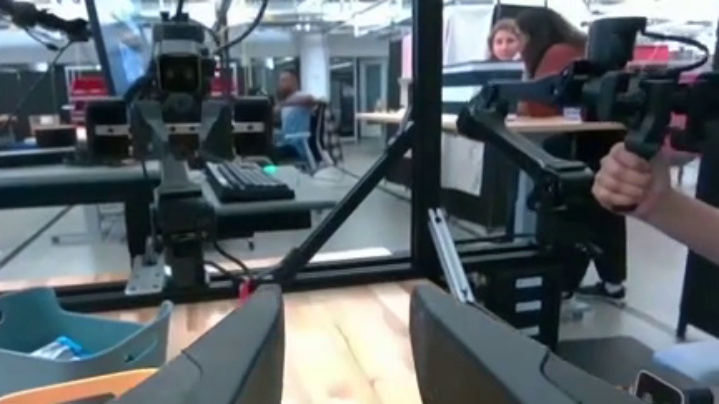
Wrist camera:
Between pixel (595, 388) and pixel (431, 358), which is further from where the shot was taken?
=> pixel (431, 358)
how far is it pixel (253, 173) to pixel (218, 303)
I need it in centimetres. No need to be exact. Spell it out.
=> sixty-two centimetres
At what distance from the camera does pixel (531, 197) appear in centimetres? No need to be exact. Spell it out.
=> ninety-four centimetres
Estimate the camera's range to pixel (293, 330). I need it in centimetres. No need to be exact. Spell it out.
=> sixty-five centimetres
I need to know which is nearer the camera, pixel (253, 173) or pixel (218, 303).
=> pixel (218, 303)
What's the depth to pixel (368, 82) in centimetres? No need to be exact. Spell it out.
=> four hundred sixty-three centimetres
